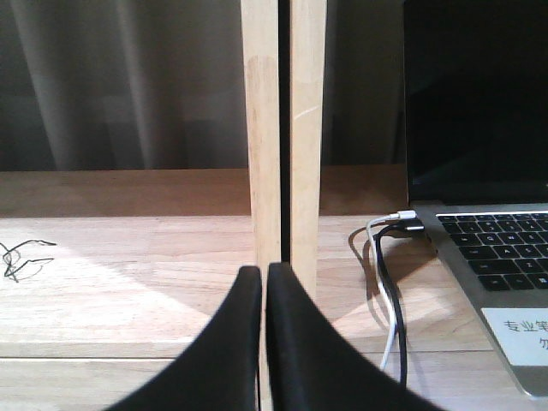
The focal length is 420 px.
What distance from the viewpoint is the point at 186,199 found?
511mm

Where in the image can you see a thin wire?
[7,255]

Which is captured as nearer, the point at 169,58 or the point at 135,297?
the point at 135,297

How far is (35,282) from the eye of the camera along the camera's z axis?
1.237ft

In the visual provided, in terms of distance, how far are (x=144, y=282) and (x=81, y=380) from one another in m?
0.09

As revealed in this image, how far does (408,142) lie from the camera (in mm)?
451

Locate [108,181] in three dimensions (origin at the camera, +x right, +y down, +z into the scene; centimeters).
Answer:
(-20.7, -0.9, 56.7)

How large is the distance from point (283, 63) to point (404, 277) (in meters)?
0.23

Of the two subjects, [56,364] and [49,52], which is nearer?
[56,364]

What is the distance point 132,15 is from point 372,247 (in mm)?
443

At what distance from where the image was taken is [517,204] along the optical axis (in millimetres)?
441

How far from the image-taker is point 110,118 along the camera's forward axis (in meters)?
0.64

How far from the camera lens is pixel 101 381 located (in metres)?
0.33

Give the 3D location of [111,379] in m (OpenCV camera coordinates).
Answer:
(-0.118, 0.148, 0.333)

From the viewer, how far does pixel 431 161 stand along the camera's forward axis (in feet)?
1.48

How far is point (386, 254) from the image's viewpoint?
1.302 ft

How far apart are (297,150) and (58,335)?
231 mm

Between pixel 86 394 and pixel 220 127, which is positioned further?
pixel 220 127
